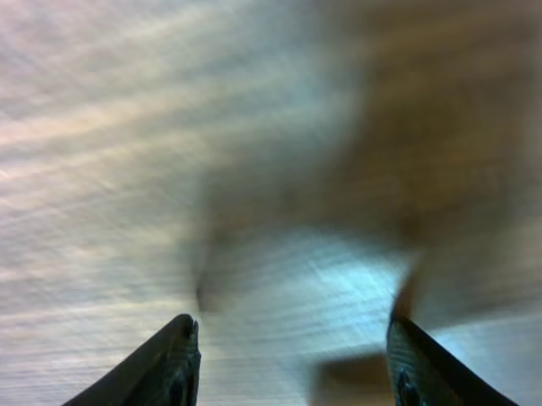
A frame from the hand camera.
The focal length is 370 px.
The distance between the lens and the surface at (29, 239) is 10.9cm.
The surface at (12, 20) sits 8.0cm from the camera.
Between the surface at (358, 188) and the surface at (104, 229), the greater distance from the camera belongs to the surface at (104, 229).
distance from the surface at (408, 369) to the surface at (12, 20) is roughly 11.2cm
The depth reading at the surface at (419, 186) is 7.5cm.
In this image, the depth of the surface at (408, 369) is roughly 7.8cm.
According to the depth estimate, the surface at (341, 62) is 6.8cm from the camera.
